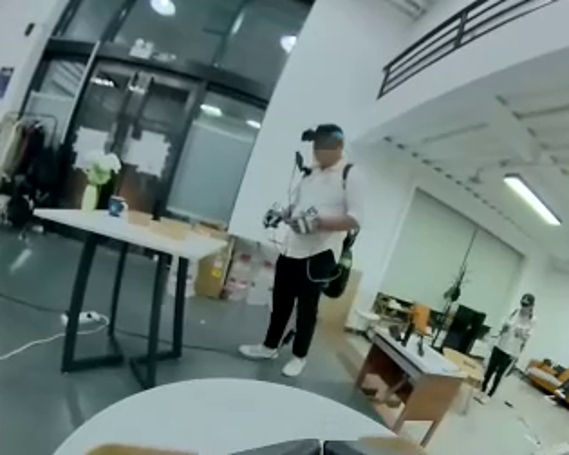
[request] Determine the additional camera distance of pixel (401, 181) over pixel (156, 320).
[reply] About 291 centimetres.
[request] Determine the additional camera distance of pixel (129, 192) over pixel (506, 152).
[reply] About 105 centimetres.
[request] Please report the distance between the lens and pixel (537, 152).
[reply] Approximately 208 centimetres.
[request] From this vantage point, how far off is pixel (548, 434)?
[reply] 183 centimetres from the camera.
